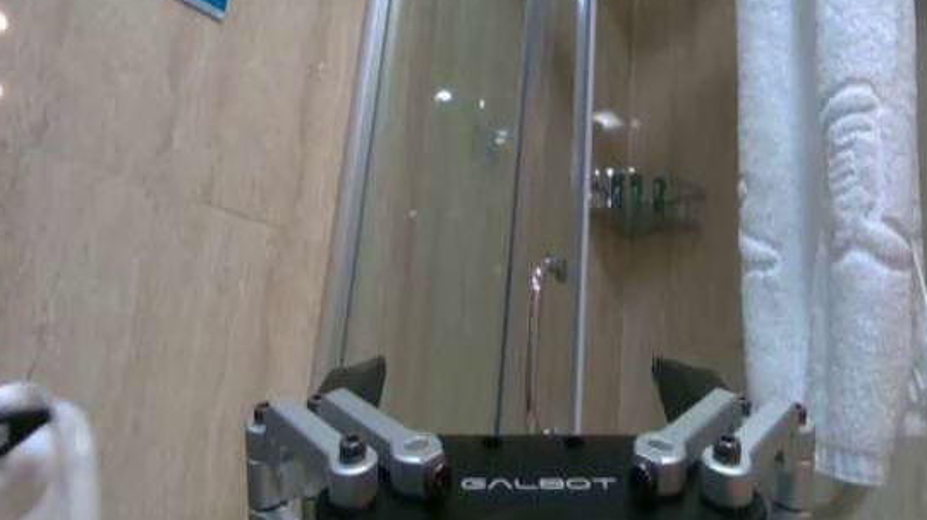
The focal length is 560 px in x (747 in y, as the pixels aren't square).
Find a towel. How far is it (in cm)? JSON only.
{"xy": [842, 338], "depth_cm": 39.5}
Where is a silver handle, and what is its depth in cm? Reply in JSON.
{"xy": [551, 265], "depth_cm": 61.8}
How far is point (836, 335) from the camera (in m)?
0.40
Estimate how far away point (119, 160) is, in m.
0.71
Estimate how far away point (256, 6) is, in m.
0.85
